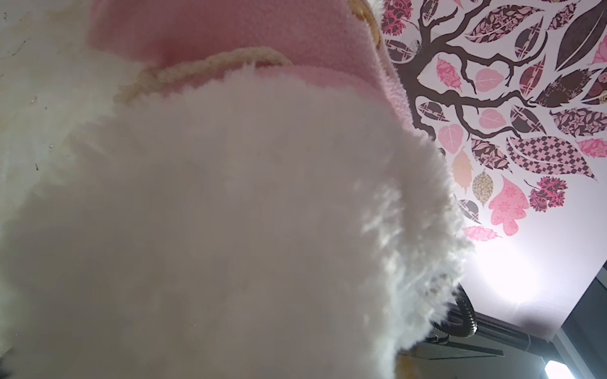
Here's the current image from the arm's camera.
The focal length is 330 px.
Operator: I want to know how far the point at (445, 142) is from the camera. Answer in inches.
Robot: Depth: 28.9 in.
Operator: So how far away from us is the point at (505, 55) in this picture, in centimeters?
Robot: Its depth is about 64.0 cm.
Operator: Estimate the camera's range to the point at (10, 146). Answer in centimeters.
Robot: Maybe 22.1 cm.
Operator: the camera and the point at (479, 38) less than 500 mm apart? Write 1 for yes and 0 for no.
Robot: 0
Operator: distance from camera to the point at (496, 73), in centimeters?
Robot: 65.7 cm from the camera.
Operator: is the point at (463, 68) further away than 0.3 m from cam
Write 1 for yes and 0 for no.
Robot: 1
